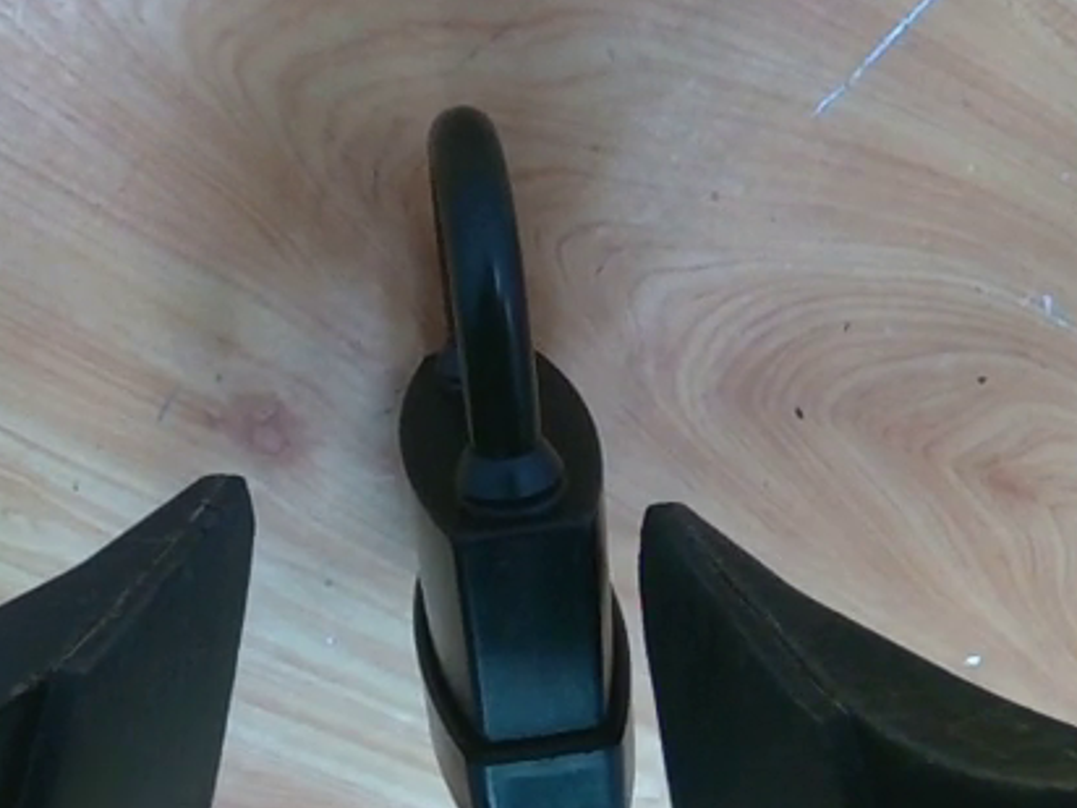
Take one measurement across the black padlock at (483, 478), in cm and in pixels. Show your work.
Physical size ≈ 2.2 cm
Edges: (415, 488), (601, 463)
Apparent size = √((601 − 415)² + (488 − 463)²) = 188 px
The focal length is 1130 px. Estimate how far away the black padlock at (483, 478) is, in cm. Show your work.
Depth = focal length × physical size ÷ apparent size = 1130 × 2.2 ÷ 188 = 13.2 cm
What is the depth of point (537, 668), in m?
0.134
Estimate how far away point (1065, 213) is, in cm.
17.1
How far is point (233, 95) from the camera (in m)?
0.151
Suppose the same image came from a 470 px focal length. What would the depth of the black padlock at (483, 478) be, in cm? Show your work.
Depth = focal length × physical size ÷ apparent size = 470 × 2.2 ÷ 188 = 5.5 cm
